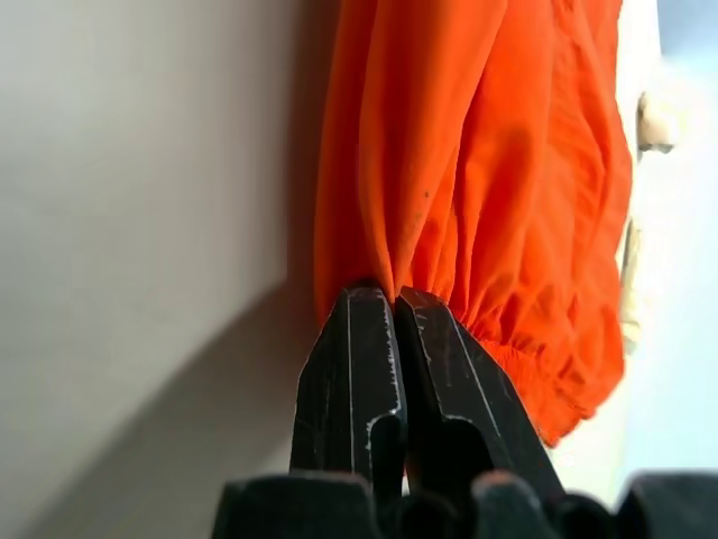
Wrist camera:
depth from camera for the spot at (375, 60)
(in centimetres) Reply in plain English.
The distance from the camera to the spot at (375, 60) is 8.0 centimetres.
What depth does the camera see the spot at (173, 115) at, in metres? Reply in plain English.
In camera coordinates, the spot at (173, 115) has a depth of 0.074 metres.
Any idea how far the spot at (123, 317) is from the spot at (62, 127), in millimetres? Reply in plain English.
The distance from the spot at (123, 317) to the spot at (62, 127) is 30 millimetres.
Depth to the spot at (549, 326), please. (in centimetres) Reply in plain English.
The spot at (549, 326) appears at a camera distance of 15.5 centimetres.
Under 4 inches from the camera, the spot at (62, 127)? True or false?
true
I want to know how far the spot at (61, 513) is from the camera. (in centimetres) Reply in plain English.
Measured from the camera, the spot at (61, 513) is 6.8 centimetres away.
